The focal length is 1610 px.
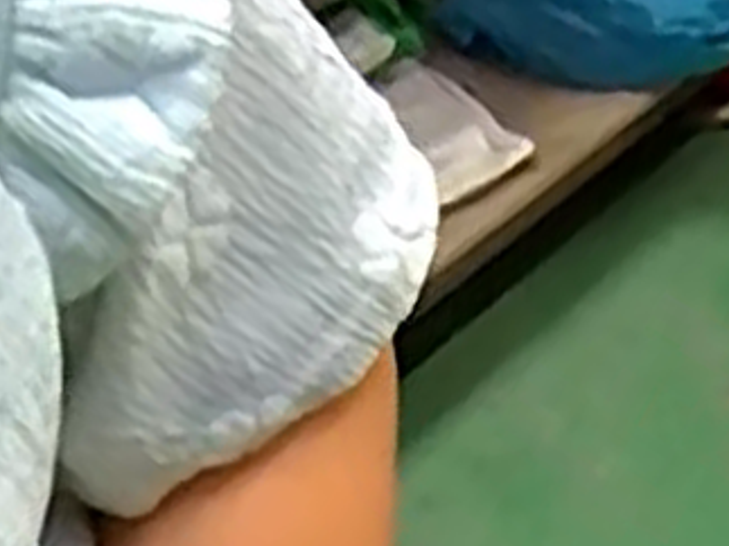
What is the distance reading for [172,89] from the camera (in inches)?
9.78

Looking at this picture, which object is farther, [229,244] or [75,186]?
[229,244]

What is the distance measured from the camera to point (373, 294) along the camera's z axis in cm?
34.9

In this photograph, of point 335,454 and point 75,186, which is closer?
point 75,186

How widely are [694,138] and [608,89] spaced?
0.325 m

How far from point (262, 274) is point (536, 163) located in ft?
3.318

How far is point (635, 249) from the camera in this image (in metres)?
1.477

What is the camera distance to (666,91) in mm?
1340

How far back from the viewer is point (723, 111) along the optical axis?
1645mm

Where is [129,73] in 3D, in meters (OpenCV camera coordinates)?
(-0.035, -0.030, 0.246)

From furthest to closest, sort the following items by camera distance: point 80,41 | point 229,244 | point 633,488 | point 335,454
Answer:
1. point 633,488
2. point 335,454
3. point 229,244
4. point 80,41

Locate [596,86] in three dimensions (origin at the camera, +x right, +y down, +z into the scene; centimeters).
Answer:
(19.8, -15.9, 135.9)

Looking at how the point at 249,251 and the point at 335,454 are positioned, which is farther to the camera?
the point at 335,454

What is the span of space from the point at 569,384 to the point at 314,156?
1.089m

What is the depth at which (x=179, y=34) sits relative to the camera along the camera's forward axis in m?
0.243

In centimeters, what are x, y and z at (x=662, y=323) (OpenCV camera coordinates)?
(26.5, 4.6, 142.1)

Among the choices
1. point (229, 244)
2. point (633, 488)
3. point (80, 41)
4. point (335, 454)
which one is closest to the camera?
point (80, 41)

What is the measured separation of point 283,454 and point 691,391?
3.490 feet

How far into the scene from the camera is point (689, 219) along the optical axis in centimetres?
149.1

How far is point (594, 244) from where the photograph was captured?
1495mm

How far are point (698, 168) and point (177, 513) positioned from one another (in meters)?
1.301

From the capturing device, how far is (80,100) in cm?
24.9

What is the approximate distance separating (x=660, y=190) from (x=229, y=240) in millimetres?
1258
